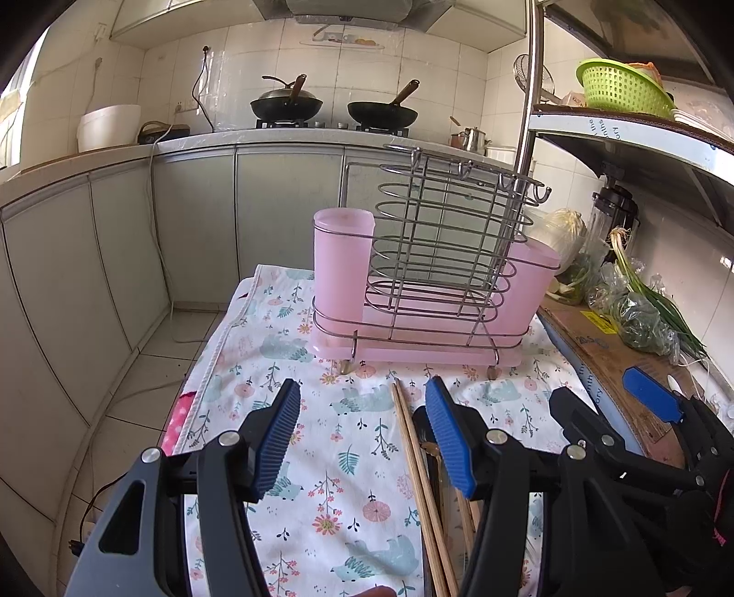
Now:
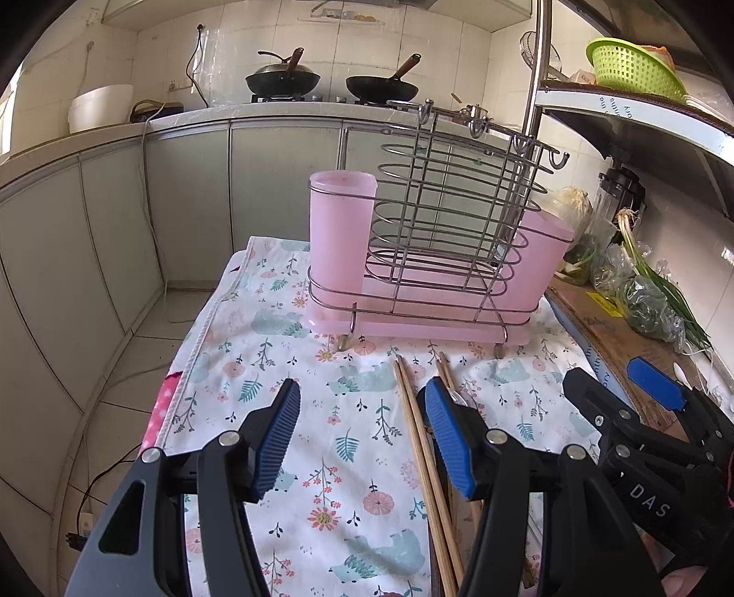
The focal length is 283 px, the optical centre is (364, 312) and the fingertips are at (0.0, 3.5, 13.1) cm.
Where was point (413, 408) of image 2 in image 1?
[409, 427]
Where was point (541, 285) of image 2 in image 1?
[530, 310]
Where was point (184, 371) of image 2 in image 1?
[197, 391]
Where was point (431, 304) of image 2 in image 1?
[427, 331]
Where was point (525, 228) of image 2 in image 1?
[513, 258]
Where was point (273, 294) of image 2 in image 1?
[279, 321]
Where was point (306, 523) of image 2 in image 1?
[311, 528]
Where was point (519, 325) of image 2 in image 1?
[511, 348]
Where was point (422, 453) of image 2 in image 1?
[416, 467]
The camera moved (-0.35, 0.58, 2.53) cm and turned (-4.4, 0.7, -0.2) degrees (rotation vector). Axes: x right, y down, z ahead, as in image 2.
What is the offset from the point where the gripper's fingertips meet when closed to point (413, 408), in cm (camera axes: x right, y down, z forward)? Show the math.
Match in image 1: (409, 427)
Lens distortion: small
Corrected for the turn = (409, 427) rotated by (4.4, -0.7, 0.2) degrees = (404, 402)
Shift in x = 404 − 413 = -9 px, too small to triangulate
Depth by eye ≈ 22.8 cm
Right of the camera ≈ 4.2 cm
Down from the camera ≈ 8.1 cm
From the fingertips = (right, down, depth) − fingertips = (4.2, 8.1, 22.8) − (0.0, 3.5, 13.1) = (4.2, 4.6, 9.7) cm
If I closed now, would that point be between the fingertips? no
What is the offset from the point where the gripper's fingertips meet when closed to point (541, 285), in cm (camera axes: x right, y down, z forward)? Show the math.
Match in image 1: (530, 310)
Lens distortion: too large to triangulate
Depth by eye ≈ 26.6 cm
Right of the camera ≈ 19.5 cm
Down from the camera ≈ -3.0 cm
From the fingertips = (right, down, depth) − fingertips = (19.5, -3.0, 26.6) − (0.0, 3.5, 13.1) = (19.5, -6.5, 13.5) cm
If I closed now, would that point be between the fingertips? no
